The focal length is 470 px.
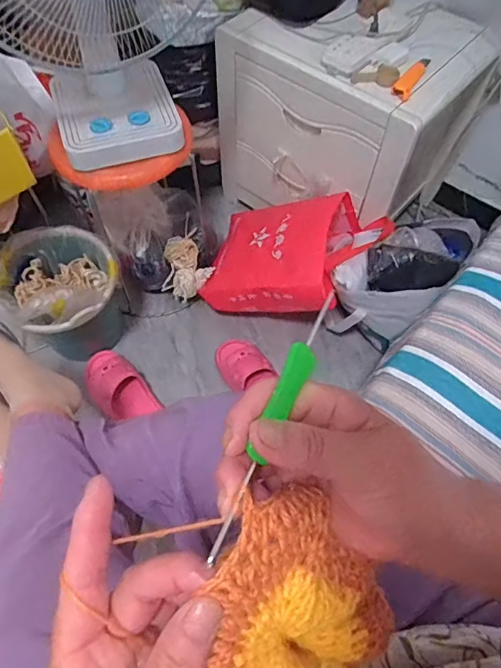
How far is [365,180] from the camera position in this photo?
105.0cm

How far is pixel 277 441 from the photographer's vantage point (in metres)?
0.200

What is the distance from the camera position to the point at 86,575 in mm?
198

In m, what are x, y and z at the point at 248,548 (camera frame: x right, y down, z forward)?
(-0.001, 0.090, 0.197)

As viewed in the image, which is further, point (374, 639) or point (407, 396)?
point (407, 396)

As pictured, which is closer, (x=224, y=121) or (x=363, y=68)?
(x=363, y=68)

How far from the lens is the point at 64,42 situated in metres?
0.915

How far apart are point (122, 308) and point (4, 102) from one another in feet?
1.789

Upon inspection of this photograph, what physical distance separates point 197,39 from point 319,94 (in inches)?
15.51

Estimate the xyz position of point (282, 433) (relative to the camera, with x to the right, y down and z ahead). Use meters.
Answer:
(0.014, 0.043, 0.201)

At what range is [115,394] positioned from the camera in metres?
1.045

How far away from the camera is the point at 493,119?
124.1 cm

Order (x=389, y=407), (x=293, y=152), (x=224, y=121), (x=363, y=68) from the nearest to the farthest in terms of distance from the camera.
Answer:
1. (x=389, y=407)
2. (x=363, y=68)
3. (x=293, y=152)
4. (x=224, y=121)

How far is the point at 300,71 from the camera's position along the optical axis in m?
0.989

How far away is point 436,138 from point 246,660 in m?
1.420

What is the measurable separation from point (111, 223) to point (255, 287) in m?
0.423

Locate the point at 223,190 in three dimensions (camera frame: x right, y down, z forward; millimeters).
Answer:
(-82, -441, 1439)

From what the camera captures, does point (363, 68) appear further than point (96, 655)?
Yes

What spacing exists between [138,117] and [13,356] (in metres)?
0.507

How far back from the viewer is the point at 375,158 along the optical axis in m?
0.997

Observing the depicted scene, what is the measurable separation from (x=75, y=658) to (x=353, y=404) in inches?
6.41

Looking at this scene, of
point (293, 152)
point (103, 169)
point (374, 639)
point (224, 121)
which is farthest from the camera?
point (224, 121)

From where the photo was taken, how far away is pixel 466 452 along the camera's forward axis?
1.755 feet
